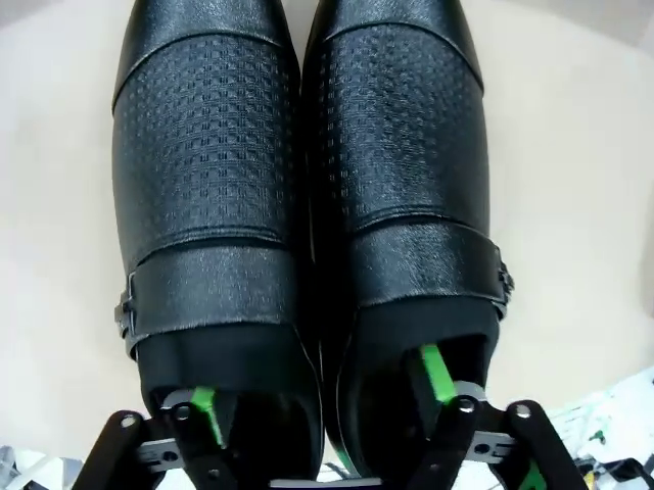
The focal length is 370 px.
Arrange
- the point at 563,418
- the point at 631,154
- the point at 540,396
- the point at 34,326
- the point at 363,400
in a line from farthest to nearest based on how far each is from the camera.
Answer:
the point at 563,418 → the point at 540,396 → the point at 631,154 → the point at 34,326 → the point at 363,400

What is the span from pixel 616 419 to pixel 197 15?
0.770 m

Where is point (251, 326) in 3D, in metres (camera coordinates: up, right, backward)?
(-0.021, -0.020, -0.098)

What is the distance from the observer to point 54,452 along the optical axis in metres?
0.218

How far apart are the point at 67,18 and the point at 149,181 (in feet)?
0.408

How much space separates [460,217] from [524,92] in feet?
0.415

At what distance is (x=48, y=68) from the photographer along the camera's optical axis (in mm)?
136

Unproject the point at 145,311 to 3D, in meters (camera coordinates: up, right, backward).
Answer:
(-0.018, -0.054, -0.100)

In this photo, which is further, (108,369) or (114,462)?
(108,369)

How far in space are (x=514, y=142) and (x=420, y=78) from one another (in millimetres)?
105

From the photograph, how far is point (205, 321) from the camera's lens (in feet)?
0.314

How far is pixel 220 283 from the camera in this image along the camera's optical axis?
0.099 m

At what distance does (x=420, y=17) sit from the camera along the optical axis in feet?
0.389

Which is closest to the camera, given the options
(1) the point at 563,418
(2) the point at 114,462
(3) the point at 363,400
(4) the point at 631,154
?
(2) the point at 114,462

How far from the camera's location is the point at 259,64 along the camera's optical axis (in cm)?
11.5

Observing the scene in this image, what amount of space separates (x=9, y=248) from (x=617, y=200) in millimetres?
415

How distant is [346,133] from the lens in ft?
0.386

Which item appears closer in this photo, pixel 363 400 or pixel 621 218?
pixel 363 400

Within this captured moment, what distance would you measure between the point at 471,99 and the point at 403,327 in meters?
0.089

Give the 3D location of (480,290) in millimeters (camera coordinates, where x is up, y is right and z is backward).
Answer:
(-12, 48, -108)

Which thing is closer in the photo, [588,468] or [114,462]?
[114,462]

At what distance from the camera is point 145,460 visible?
85 mm

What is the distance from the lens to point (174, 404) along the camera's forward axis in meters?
0.095
